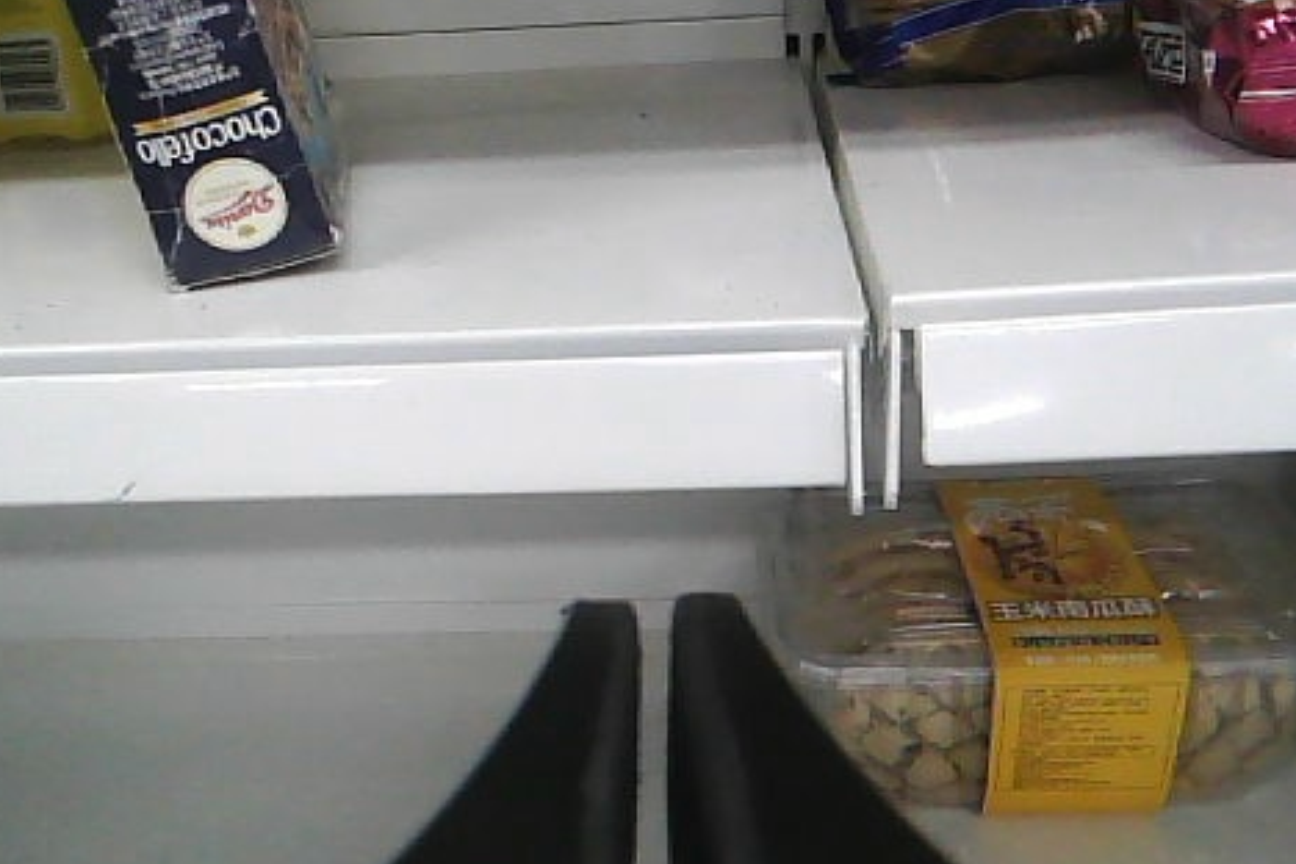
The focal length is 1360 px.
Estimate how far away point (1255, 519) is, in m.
0.618
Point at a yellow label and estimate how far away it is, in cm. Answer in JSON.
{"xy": [1092, 663], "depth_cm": 52.0}
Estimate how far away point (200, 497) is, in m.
0.295
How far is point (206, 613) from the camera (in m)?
0.743
